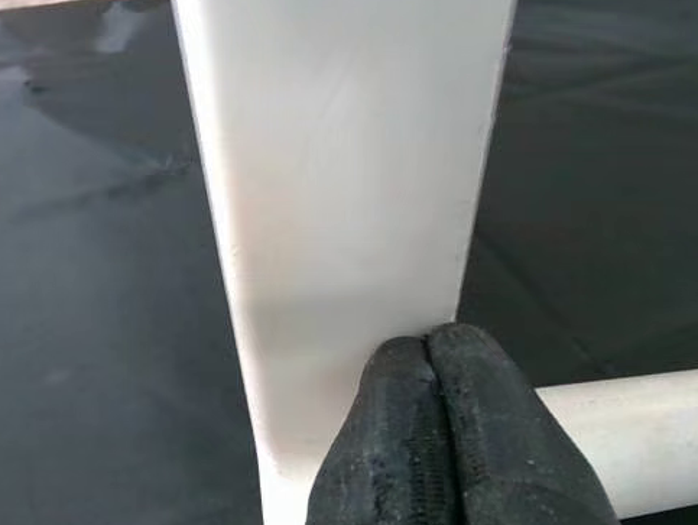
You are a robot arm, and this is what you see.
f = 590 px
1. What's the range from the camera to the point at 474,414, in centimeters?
6.6 cm
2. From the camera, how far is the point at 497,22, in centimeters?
7.1 cm
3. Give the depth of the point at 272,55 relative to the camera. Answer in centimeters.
7.0 cm
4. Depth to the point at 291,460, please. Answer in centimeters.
11.2 cm
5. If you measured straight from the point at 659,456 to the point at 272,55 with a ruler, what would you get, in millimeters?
151 mm
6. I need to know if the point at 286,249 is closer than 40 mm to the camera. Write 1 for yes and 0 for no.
0
